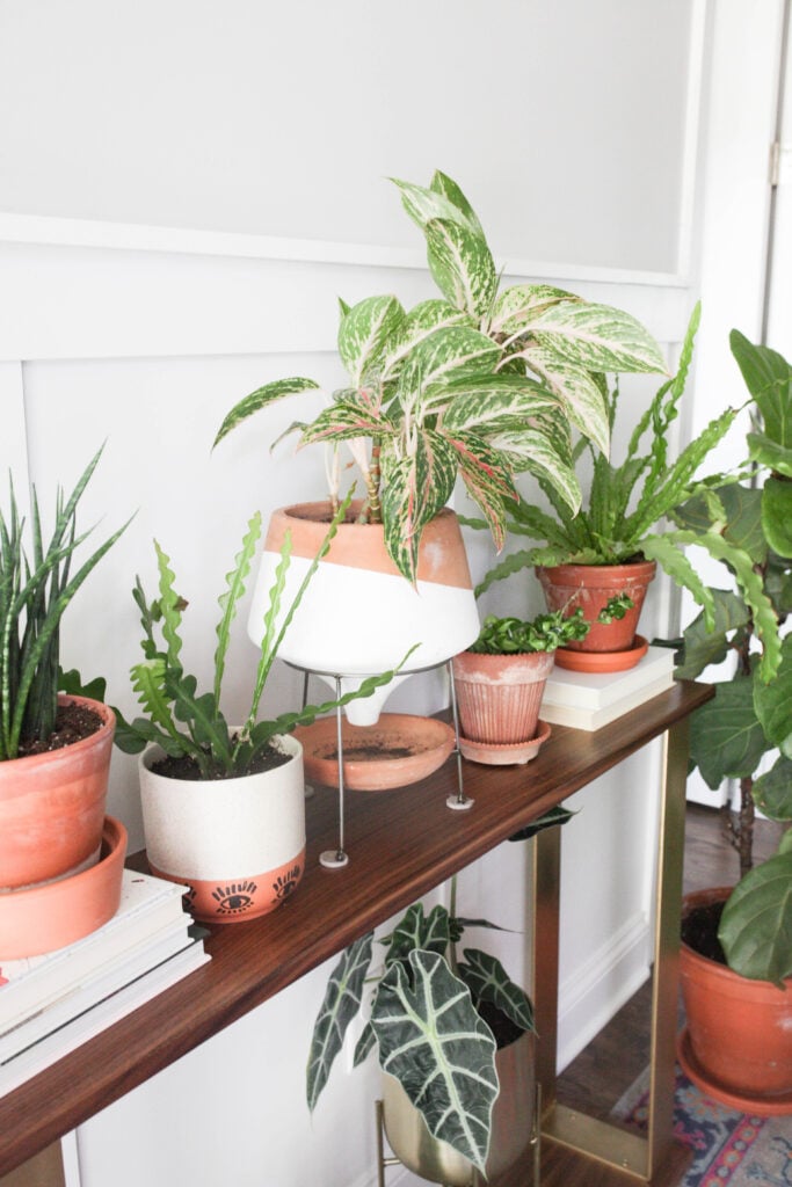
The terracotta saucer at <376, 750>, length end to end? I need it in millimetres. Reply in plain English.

Taking its longest dimension, the terracotta saucer at <376, 750> measures about 156 mm.

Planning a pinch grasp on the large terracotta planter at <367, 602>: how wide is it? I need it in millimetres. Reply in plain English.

The width across the large terracotta planter at <367, 602> works out to 210 mm.

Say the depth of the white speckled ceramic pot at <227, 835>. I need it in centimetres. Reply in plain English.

The white speckled ceramic pot at <227, 835> lies at roughly 145.9 cm from the camera.

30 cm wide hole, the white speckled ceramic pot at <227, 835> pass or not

Yes

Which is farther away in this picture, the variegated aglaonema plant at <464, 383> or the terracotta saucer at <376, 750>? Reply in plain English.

Between the terracotta saucer at <376, 750> and the variegated aglaonema plant at <464, 383>, the one that lies farther from the camera is the terracotta saucer.

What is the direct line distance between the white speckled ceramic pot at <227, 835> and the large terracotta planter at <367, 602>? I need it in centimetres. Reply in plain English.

The white speckled ceramic pot at <227, 835> and the large terracotta planter at <367, 602> are 26.2 cm apart.

